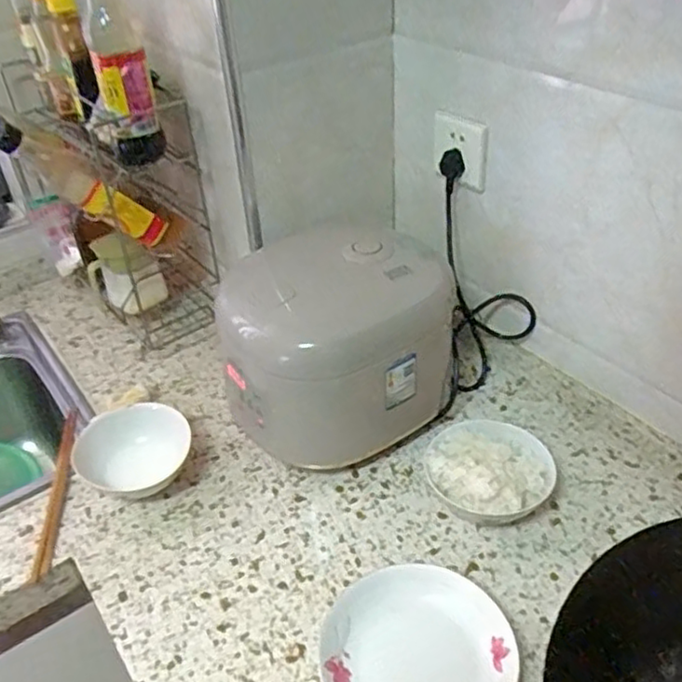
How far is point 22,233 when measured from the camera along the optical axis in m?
1.10

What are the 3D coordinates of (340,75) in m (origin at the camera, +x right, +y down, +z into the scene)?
(-0.001, -0.338, 0.855)

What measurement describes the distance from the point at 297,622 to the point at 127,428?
307mm

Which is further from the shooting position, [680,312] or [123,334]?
[123,334]

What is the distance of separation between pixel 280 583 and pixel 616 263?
49.2 cm

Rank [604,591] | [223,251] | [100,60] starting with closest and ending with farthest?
[604,591], [100,60], [223,251]

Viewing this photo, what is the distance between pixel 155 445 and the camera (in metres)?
0.78

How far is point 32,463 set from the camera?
1074mm

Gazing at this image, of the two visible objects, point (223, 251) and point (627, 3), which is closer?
point (627, 3)

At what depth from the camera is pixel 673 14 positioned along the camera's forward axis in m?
0.57

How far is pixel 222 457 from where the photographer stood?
820 mm

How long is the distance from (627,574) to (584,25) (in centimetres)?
49.3

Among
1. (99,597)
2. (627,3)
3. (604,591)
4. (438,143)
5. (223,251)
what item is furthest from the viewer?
(223,251)

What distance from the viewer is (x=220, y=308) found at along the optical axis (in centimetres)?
80.6

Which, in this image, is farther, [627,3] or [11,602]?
[11,602]

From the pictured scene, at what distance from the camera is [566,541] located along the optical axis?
0.71 metres

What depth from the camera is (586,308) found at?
784mm

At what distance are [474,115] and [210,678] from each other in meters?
0.67

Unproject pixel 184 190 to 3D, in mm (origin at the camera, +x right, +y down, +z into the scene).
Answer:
(-210, -202, 902)

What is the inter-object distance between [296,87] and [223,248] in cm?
27.6

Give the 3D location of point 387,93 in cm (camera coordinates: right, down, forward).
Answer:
(6.2, -33.3, 90.4)

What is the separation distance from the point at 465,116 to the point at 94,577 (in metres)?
0.67

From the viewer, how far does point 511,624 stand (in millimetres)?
637
